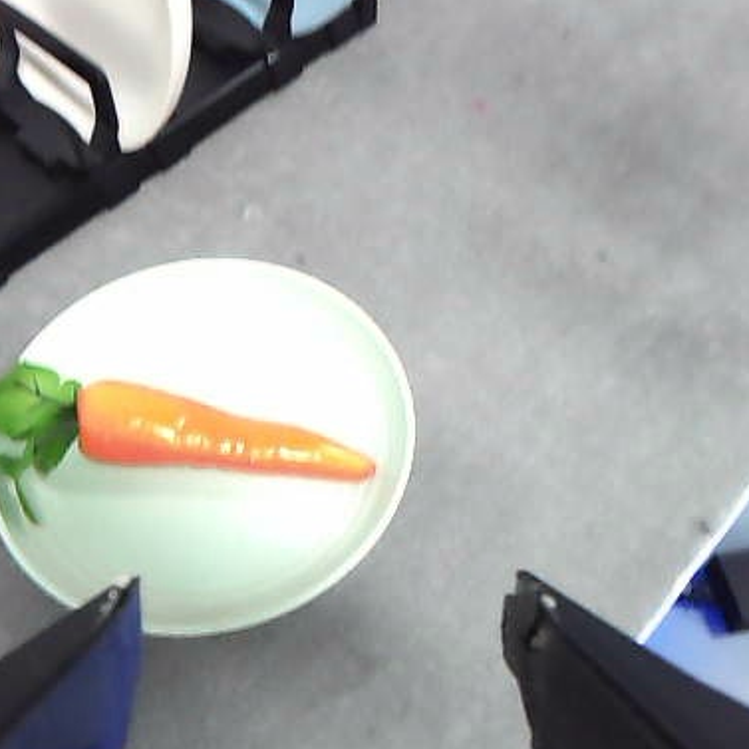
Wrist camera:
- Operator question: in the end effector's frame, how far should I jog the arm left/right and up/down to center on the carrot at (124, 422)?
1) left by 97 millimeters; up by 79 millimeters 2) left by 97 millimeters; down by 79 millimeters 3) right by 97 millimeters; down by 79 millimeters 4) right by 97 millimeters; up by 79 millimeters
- 2)
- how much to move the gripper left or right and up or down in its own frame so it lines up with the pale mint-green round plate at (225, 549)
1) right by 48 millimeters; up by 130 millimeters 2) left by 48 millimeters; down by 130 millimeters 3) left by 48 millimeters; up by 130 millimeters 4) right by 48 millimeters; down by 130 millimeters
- 2)
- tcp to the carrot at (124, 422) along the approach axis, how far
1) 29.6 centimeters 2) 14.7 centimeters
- 1)
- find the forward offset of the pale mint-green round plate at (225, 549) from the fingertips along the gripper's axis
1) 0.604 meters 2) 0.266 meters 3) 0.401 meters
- 2)
